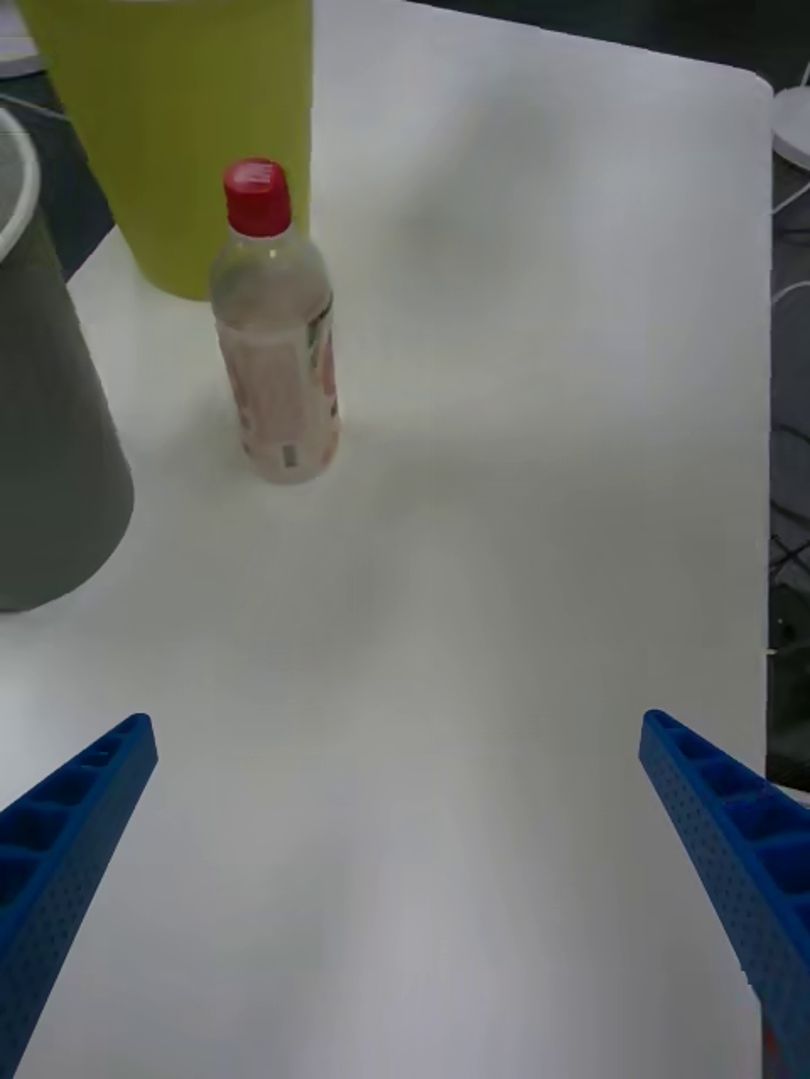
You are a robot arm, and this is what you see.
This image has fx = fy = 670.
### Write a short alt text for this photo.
A small bottle with a red cap stands on a white table near two bins, with blue gripper fingers in the foreground.

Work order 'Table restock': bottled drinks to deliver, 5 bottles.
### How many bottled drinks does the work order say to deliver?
The work order says to deliver 5 bottles.

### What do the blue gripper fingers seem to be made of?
Molded or printed plastic

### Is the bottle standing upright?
Yes, it is upright.

